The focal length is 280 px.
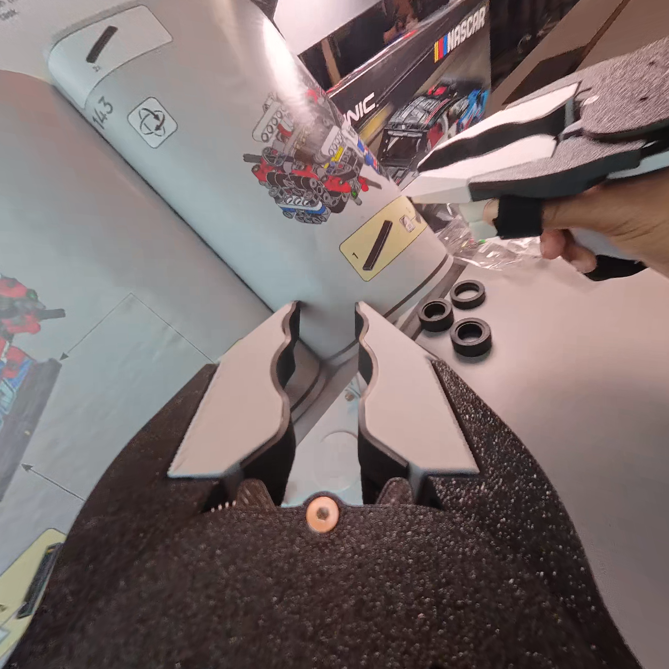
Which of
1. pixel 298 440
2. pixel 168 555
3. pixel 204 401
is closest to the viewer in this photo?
pixel 168 555

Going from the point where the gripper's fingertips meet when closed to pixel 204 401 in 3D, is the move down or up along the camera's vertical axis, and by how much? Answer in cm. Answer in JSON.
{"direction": "down", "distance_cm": 3.4}

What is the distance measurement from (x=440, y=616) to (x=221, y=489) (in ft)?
0.148

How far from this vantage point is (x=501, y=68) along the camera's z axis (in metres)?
2.866

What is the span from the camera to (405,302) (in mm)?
163

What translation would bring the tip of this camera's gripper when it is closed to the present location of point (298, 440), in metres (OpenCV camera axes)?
(-0.020, 0.074, 0.006)

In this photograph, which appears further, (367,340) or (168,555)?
(367,340)

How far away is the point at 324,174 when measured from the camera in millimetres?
154

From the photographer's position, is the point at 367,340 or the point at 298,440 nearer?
the point at 367,340

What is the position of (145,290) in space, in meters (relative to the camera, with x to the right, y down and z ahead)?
(-0.085, -0.020, 0.126)

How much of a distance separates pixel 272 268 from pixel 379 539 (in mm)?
131

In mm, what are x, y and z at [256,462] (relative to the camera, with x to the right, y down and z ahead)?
(-18, 30, 65)

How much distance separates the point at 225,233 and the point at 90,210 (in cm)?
5.5

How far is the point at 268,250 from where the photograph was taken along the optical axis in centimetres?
14.8

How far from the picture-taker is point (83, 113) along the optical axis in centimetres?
13.0

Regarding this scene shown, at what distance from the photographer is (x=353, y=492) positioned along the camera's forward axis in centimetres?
27.8

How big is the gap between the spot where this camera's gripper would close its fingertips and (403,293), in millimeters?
42

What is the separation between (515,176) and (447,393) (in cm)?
13.7

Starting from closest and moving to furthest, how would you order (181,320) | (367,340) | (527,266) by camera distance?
(367,340), (181,320), (527,266)

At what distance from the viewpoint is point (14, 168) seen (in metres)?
0.113

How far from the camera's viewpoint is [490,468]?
64mm

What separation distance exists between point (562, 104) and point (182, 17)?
0.207 meters

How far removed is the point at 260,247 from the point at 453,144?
168 mm

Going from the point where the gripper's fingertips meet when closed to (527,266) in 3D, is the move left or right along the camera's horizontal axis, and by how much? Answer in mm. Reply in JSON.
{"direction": "right", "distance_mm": 254}

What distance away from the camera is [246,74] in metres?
0.145

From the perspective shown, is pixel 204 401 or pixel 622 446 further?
pixel 622 446

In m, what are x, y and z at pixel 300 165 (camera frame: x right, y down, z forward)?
(-0.018, -0.091, 0.150)
